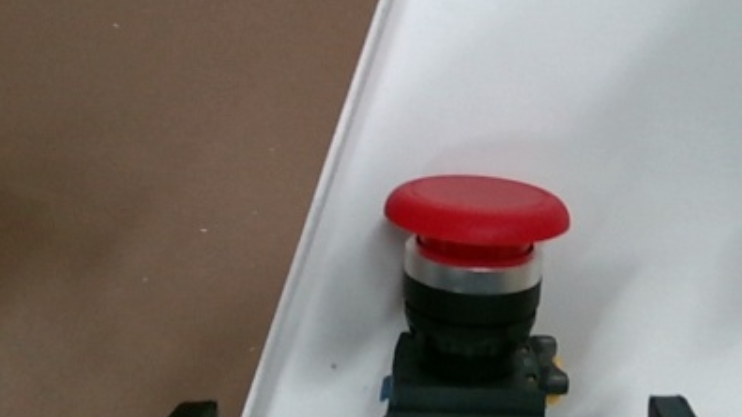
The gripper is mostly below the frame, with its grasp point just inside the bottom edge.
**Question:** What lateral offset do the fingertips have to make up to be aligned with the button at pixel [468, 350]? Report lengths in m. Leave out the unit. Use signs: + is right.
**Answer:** +0.008

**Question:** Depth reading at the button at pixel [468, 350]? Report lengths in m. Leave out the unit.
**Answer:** 0.152

